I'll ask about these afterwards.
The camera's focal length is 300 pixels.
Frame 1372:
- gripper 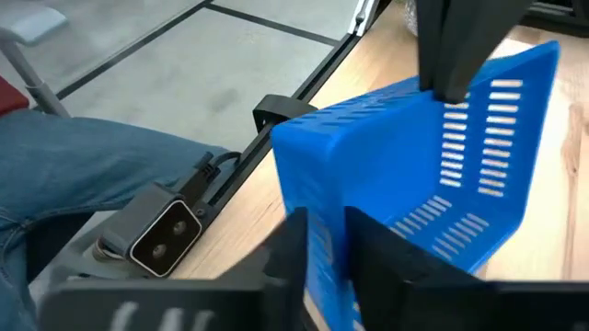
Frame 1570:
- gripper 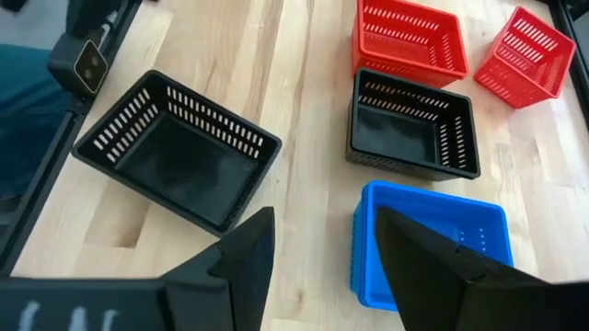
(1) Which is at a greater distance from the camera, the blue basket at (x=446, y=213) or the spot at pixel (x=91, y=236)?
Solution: The blue basket at (x=446, y=213)
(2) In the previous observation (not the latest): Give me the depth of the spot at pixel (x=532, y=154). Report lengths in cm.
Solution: 16.1 cm
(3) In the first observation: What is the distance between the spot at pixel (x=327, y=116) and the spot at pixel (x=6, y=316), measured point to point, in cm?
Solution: 54.7 cm
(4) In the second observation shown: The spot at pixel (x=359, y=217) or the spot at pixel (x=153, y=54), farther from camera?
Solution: The spot at pixel (x=153, y=54)
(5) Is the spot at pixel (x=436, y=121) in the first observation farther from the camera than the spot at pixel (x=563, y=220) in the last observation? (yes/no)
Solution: No
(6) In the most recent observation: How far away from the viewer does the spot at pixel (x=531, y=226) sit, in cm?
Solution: 39.2 cm
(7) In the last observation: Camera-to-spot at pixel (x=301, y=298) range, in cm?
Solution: 29.8 cm
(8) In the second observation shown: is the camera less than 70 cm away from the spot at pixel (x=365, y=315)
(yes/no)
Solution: Yes
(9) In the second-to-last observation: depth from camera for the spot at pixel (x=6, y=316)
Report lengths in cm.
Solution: 40.3 cm
